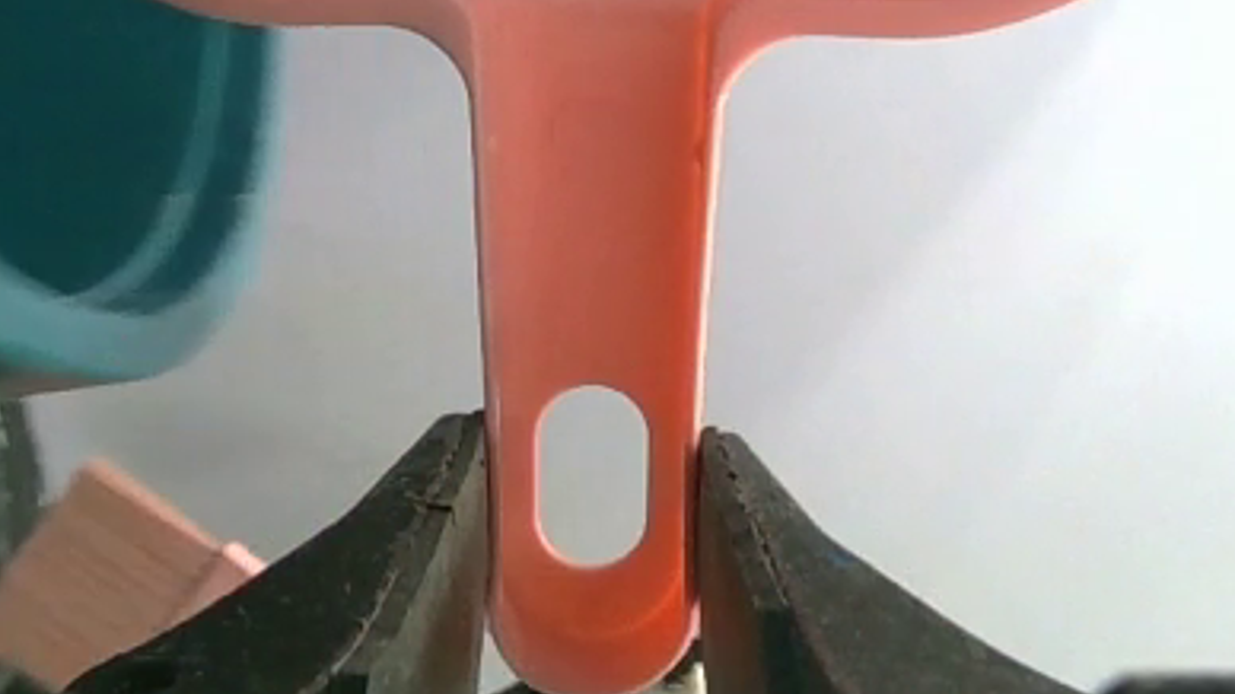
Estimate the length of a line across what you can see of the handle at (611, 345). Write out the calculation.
Real span: about 2.3 cm
Opposite edges: (485, 350), (701, 343)
Apparent span = sqrt((701 - 485)^2 + (350 - 343)^2) = 216 px
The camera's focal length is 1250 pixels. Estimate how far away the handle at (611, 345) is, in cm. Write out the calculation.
Depth = focal length * real span / apparent span = 1250 * 2.3 / 216 = 13.3 cm
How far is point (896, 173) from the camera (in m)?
0.776
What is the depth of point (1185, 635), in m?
0.911
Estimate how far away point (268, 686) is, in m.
0.072
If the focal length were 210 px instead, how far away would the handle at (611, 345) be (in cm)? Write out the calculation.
Depth = focal length * real span / apparent span = 210 * 2.3 / 216 = 2.2 cm
